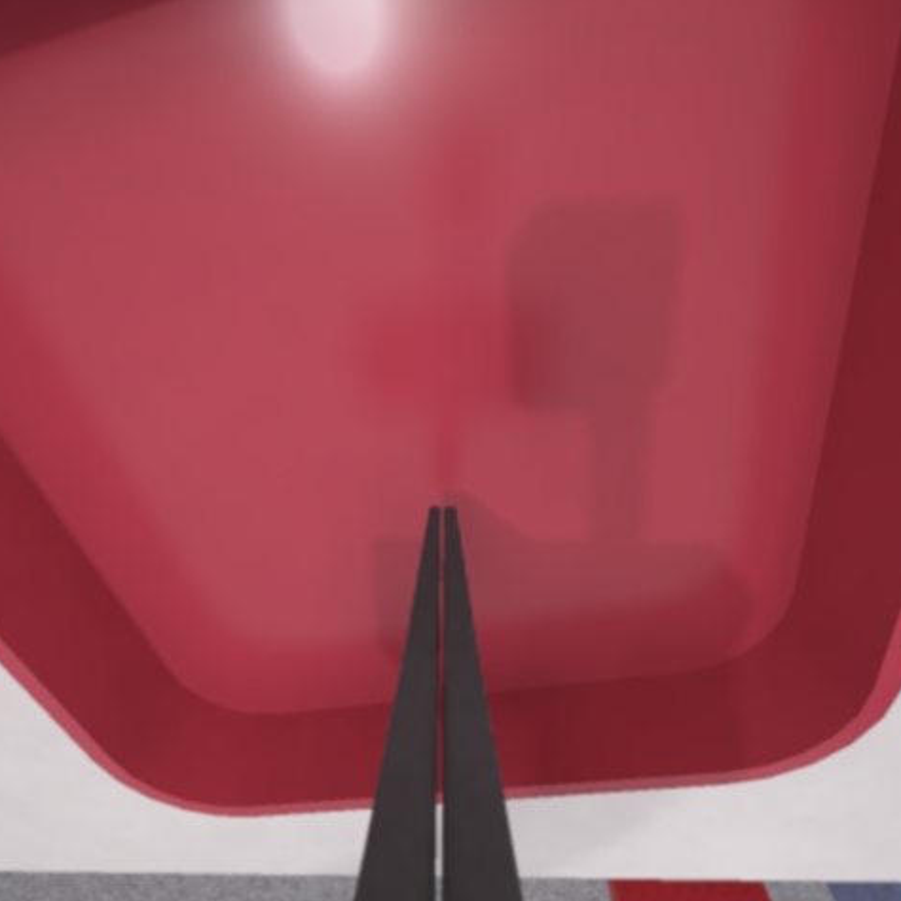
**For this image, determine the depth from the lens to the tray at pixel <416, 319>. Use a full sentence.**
Looking through the camera, the tray is about 4.9 inches away.

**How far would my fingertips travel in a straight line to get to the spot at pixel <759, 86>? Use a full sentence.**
The spot at pixel <759, 86> is located 4.5 inches from the end effector's fingertips.

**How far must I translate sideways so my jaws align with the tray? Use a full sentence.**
Measured left/right from the fingertips, the tray sits 0.3 inches left.

